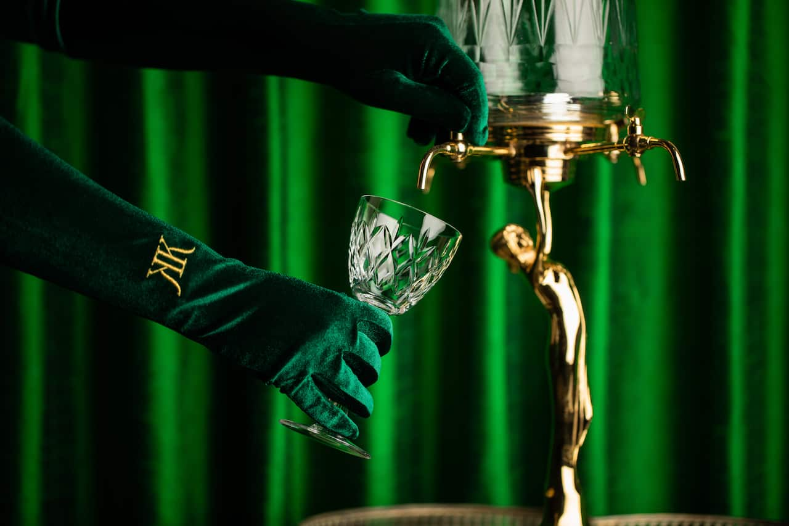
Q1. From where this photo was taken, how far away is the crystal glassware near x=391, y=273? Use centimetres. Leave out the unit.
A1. 72.2

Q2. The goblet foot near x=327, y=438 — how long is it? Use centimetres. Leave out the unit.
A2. 5.9

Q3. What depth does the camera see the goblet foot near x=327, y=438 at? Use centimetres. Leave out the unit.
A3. 68.7

